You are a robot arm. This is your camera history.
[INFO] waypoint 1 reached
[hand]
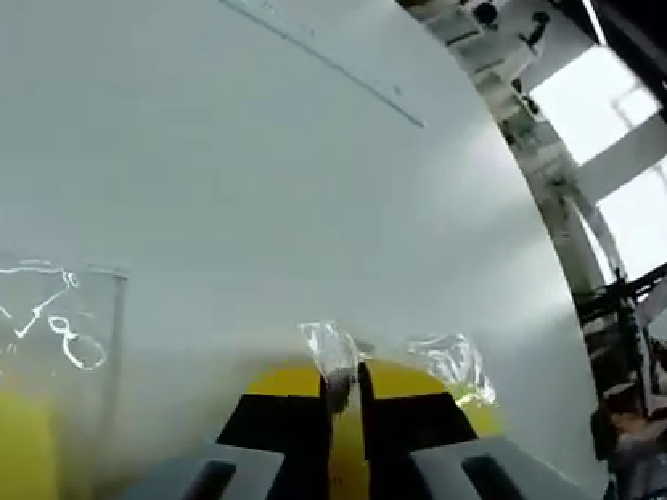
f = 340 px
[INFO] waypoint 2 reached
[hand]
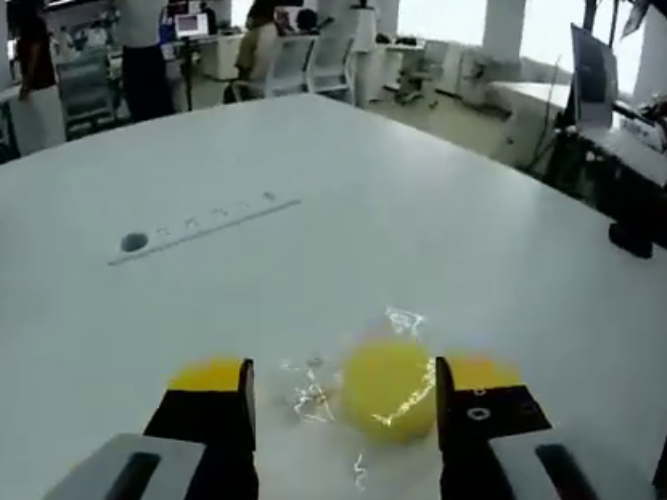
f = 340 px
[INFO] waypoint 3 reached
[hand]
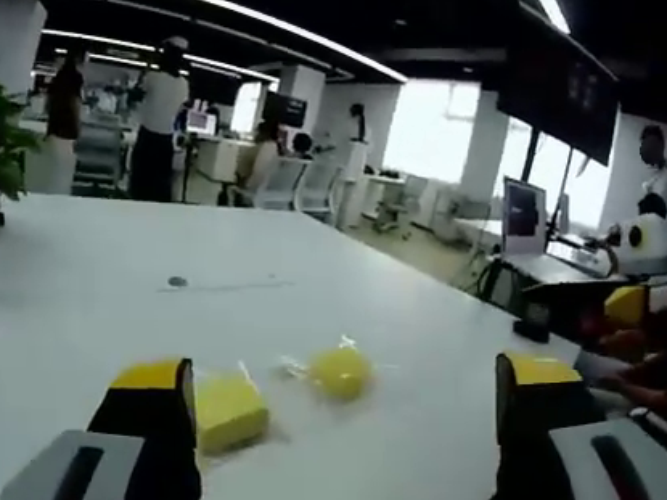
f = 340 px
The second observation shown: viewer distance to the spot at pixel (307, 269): 37.9 centimetres
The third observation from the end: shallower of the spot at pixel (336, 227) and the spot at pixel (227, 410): the spot at pixel (227, 410)
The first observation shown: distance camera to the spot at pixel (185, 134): 14.2 centimetres
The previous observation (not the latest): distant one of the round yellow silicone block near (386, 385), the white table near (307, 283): the white table
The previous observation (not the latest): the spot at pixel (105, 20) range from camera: 368.1 centimetres
